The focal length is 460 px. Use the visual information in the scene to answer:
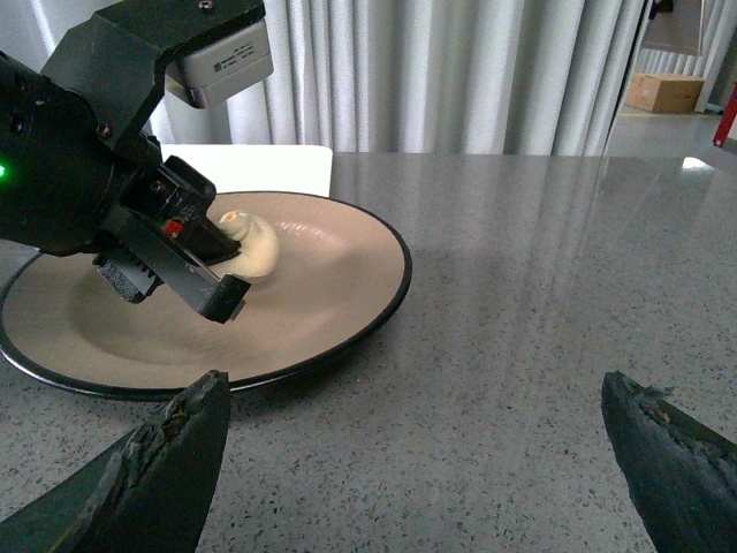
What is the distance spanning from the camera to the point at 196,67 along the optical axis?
17.8 cm

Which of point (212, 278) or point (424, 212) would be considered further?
point (424, 212)

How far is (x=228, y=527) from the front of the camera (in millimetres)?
180

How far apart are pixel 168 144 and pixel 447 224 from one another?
1.460 ft

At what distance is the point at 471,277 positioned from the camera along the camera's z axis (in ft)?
1.18

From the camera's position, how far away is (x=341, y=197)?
1.676ft

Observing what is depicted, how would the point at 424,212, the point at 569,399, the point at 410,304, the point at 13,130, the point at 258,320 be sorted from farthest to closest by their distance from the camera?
the point at 424,212, the point at 410,304, the point at 258,320, the point at 569,399, the point at 13,130

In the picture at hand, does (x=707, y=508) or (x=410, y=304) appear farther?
(x=410, y=304)

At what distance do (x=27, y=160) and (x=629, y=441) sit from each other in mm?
188

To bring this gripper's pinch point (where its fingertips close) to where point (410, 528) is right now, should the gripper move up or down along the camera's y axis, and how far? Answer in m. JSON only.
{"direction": "down", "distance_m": 0.075}

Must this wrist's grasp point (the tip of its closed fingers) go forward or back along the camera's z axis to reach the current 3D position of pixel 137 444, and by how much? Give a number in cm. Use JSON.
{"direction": "back", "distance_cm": 2.7}

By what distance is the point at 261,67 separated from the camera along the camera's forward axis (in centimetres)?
20.2

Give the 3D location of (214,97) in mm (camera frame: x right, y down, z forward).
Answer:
(-65, -78, 193)

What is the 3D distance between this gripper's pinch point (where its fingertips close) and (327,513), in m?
0.11

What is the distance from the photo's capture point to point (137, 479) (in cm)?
6.7

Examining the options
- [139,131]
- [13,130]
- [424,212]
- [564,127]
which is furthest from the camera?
[564,127]

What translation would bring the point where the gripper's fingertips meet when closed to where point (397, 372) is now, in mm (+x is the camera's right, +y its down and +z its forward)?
(9, 29, 159)

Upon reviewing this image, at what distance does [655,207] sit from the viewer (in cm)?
49.7

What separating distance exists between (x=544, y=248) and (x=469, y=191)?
6.01 inches

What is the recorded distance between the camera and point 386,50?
615 millimetres

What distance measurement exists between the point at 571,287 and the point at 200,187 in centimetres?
27.1

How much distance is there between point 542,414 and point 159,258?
0.646 feet

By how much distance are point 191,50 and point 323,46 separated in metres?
0.48

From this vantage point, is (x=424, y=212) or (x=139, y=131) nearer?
(x=139, y=131)

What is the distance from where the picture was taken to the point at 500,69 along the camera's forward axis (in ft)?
2.02

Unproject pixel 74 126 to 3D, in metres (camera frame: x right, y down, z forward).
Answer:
(-0.104, -0.055, 0.160)

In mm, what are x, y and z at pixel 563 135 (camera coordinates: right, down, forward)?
(287, -216, 672)
